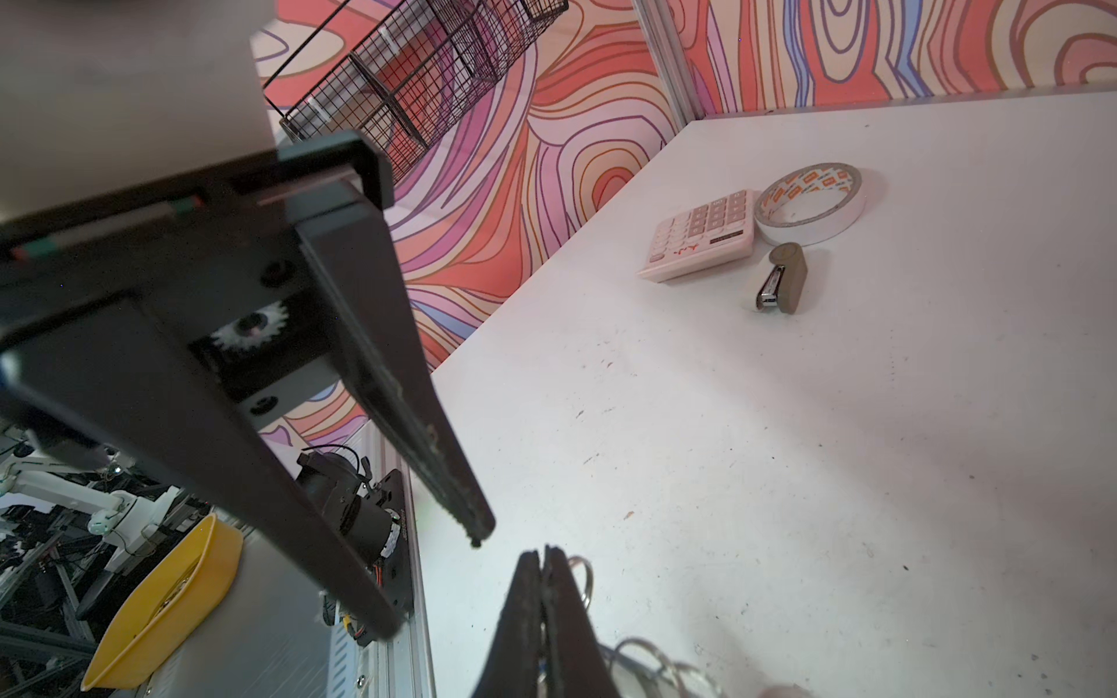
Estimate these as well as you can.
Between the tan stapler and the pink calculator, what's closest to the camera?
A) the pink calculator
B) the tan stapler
B) the tan stapler
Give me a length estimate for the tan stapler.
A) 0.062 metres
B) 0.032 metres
A) 0.062 metres
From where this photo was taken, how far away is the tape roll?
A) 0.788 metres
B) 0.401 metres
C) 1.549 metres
B) 0.401 metres
